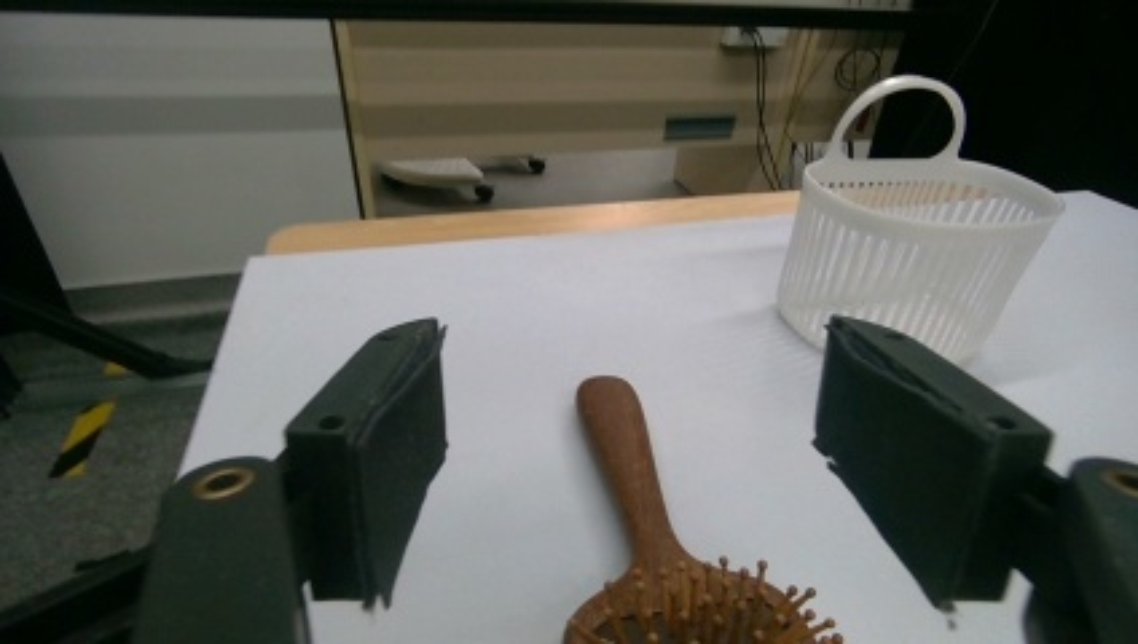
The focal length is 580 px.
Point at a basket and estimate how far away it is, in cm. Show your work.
Position in the image: (921, 248)
Edges: (804, 169), (1011, 294)
Apparent size = √((1011 - 804)² + (294 - 169)²) = 242 px
Actual size ≈ 12.8 cm
Depth = focal length · actual size / apparent size = 580 · 12.8 / 242 = 30.7 cm
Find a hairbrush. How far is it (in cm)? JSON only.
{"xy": [645, 513], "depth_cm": 22.2}
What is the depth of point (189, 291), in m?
1.38
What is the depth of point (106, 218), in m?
1.24
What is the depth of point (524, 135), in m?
1.46
